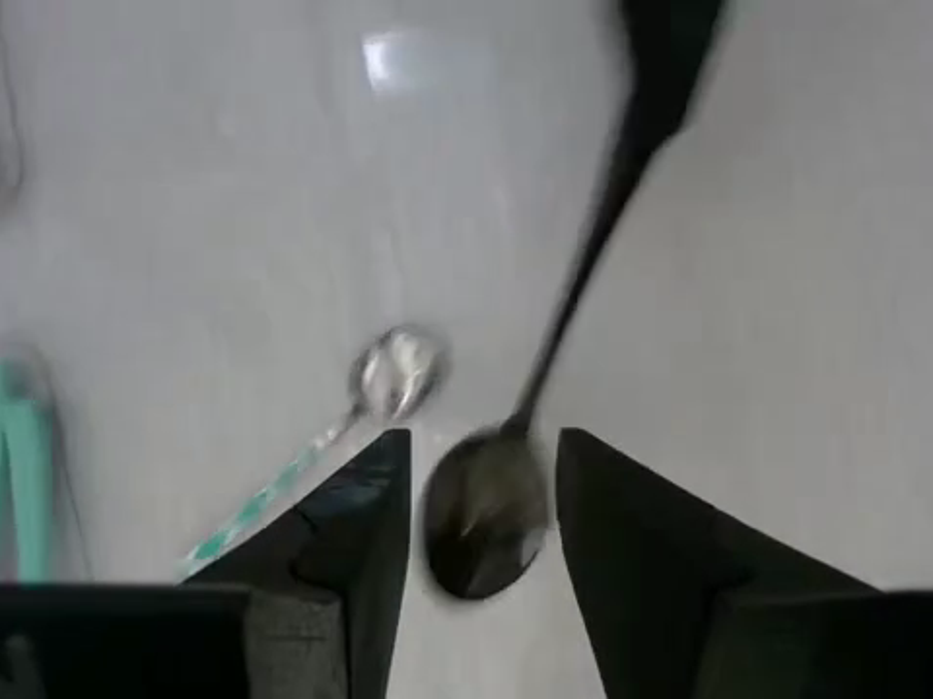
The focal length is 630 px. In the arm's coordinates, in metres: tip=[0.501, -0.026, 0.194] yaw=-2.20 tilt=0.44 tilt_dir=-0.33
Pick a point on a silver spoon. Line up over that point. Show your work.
Silver spoon: pixel (381, 373)
Where the gripper would land: (505, 424)
Error right in the picture ≈ -0.058 m
Error up in the picture ≈ 0.024 m
Picture right, in the arm's axes = (cos(yaw), sin(yaw)) = (cos(-2.20), sin(-2.20)) = (-0.589, -0.808)
Picture up, in the arm's axes = (-sin(yaw), cos(yaw)) = (0.808, -0.589)
Move = error right × picture right + error up × picture up = -0.058 × (-0.589, -0.808) + 0.024 × (0.808, -0.589) = (0.054, 0.033) m
Goal = tip + move = (0.501, -0.026) + (0.054, 0.033) = (0.555, 0.007) m
Distance to move = √(0.054² + 0.033²) = 0.063 m
Lined up already (within 0.02 m)? 0.063 ≥ 0.02, so no
